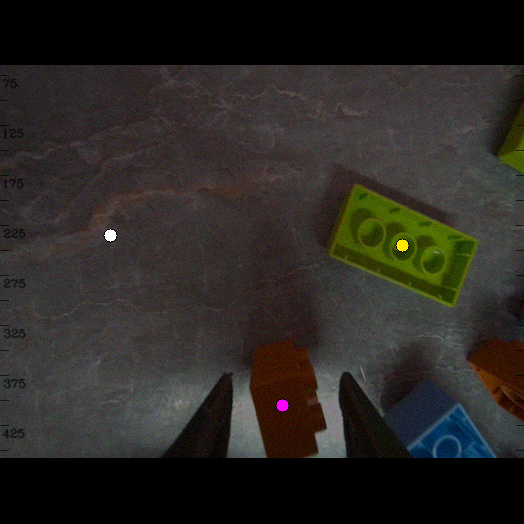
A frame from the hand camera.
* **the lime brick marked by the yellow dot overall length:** 6.6 cm
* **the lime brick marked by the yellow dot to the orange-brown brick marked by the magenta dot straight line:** 8.5 cm
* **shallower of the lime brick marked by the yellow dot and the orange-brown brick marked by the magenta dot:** The orange-brown brick
